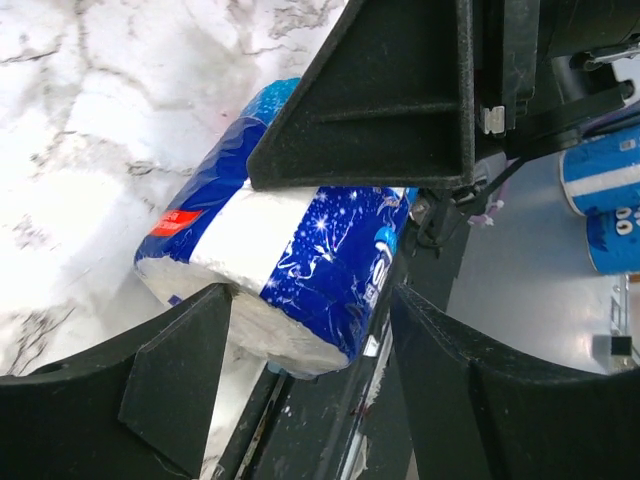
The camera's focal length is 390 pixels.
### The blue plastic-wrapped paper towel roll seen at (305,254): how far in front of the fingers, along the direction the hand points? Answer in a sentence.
The forward offset of the blue plastic-wrapped paper towel roll seen at (305,254) from the gripper's fingertips along the tool axis is 8 millimeters.

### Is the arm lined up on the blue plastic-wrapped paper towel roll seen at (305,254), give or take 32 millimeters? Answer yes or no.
yes

